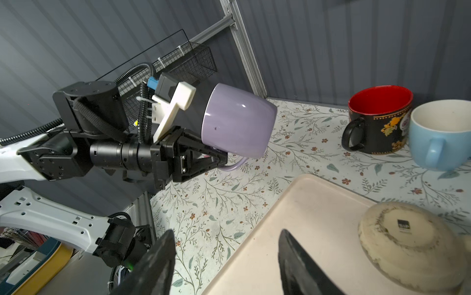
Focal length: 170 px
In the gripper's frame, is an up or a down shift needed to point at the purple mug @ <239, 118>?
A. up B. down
A
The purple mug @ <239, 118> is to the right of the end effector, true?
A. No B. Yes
B
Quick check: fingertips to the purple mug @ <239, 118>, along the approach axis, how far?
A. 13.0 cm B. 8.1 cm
A
